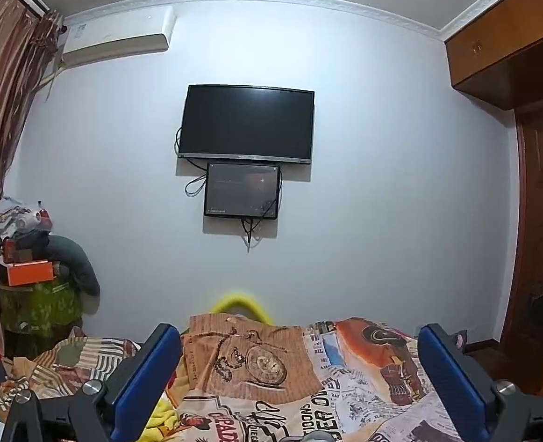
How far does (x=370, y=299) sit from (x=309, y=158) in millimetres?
922

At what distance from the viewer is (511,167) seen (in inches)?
66.58

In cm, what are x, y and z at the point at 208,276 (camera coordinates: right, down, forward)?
(-36.0, 30.8, 157.1)

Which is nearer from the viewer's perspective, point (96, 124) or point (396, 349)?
point (396, 349)

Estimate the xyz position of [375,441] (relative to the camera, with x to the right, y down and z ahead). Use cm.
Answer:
(16.4, 36.3, 34.9)

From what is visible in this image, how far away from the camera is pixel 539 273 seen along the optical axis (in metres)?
1.329

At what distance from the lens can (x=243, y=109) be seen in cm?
150.2

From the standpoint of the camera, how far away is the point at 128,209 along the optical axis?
1.532 meters

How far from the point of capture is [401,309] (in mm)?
1655

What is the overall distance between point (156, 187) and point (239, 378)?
3.970ft

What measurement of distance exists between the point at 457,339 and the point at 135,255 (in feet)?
6.643

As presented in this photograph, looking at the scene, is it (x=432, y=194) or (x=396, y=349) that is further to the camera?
(x=432, y=194)

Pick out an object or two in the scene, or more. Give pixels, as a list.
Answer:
- orange box (28, 272)

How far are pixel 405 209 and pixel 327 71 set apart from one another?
0.988 m

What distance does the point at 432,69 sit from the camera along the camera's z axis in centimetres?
164.3

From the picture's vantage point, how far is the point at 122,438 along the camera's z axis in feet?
0.198

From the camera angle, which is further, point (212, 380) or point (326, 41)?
point (326, 41)

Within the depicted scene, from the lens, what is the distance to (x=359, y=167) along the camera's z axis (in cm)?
161.7
